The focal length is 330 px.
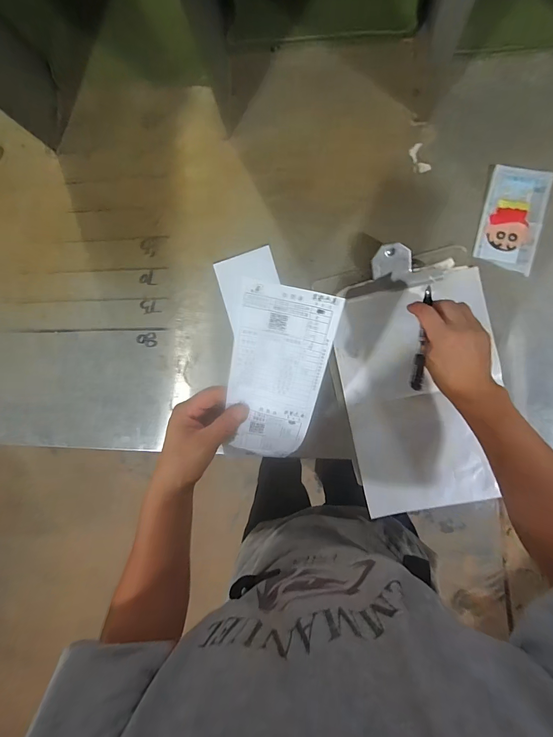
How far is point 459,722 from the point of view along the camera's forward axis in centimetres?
20.8

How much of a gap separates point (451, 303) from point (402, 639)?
348 mm

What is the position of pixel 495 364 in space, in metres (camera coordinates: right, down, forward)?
(0.315, -0.006, 0.477)

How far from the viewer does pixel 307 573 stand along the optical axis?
371mm

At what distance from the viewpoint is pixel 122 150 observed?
0.547 m

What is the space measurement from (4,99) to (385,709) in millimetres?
822

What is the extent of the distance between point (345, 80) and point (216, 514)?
1329mm

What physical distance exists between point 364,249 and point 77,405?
51.7 centimetres

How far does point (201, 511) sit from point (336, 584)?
3.469ft

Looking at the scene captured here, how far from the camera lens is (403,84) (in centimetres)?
49.5

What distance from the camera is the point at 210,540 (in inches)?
49.88

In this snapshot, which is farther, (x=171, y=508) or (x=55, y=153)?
(x=55, y=153)

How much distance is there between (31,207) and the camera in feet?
1.848

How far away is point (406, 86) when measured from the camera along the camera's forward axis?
0.494 m

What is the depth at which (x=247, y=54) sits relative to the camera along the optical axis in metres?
0.522

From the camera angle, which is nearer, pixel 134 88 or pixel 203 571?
pixel 134 88

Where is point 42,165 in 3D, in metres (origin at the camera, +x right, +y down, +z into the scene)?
(-0.392, -0.341, 0.558)

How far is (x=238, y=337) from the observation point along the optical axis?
0.322 metres

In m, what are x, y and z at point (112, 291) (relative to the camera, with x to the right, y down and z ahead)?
(-0.272, -0.127, 0.551)

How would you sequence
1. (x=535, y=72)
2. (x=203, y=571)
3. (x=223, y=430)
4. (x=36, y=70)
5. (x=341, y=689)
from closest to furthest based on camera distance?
(x=341, y=689)
(x=223, y=430)
(x=535, y=72)
(x=36, y=70)
(x=203, y=571)

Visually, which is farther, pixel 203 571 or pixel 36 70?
pixel 203 571

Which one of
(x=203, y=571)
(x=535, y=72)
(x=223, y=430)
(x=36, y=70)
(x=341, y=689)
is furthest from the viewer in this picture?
(x=203, y=571)

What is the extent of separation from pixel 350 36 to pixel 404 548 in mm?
799
